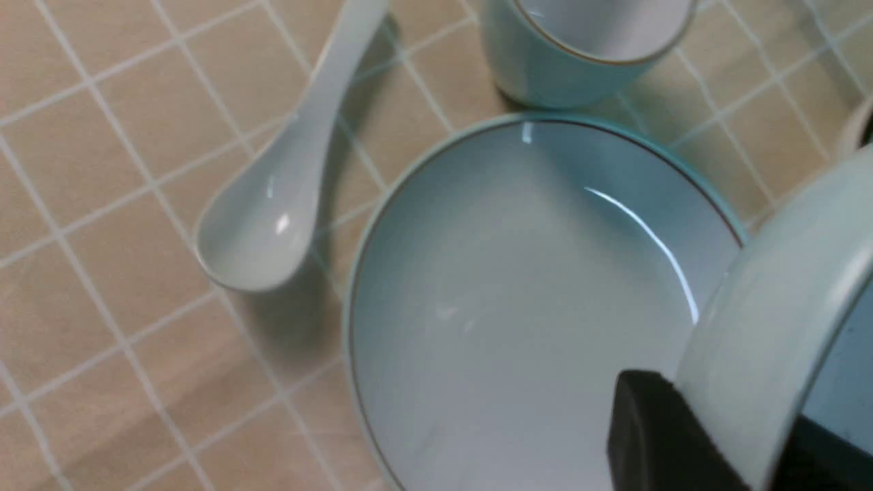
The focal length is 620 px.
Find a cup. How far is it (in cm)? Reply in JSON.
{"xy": [571, 48], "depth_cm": 21.6}
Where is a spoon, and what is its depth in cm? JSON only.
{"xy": [256, 226], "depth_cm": 25.0}
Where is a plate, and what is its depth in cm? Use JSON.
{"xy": [553, 241], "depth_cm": 26.6}
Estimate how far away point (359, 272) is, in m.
0.247
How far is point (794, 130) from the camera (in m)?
0.299
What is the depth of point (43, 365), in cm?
23.1
